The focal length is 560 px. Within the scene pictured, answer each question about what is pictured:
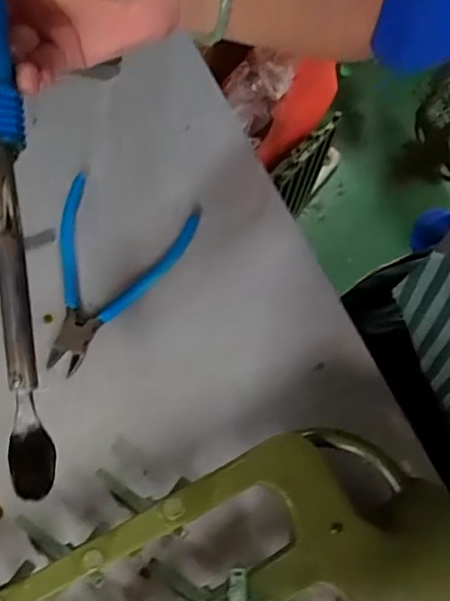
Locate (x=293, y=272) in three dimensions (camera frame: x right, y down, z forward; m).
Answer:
(0.049, -0.018, 0.426)

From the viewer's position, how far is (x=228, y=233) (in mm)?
434

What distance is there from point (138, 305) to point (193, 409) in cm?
8.6

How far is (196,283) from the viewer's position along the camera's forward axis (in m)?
0.422

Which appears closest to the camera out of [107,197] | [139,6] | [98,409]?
[139,6]

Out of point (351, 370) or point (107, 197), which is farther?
point (107, 197)

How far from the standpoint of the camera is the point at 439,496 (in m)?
0.317

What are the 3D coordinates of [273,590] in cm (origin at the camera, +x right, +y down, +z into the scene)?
(2.7, 16.2, 29.8)

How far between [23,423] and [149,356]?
133 mm

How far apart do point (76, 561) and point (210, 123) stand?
0.341 m

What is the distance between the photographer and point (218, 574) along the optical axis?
34.9cm

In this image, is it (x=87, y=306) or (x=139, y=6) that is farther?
(x=87, y=306)

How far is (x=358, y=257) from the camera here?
130.4 cm

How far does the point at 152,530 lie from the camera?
0.303 m

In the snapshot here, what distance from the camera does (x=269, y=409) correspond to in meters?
0.396

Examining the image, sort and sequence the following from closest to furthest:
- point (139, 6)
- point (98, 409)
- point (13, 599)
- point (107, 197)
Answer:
point (13, 599) < point (139, 6) < point (98, 409) < point (107, 197)

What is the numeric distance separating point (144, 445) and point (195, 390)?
5.3 cm

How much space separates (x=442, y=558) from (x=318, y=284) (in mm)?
201

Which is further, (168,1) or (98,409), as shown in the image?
(98,409)

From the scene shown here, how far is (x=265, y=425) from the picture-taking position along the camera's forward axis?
0.393 m

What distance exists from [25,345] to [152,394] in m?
0.133

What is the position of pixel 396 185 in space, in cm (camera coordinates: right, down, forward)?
(37.9, -24.7, 134.0)

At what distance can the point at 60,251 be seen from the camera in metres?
0.426
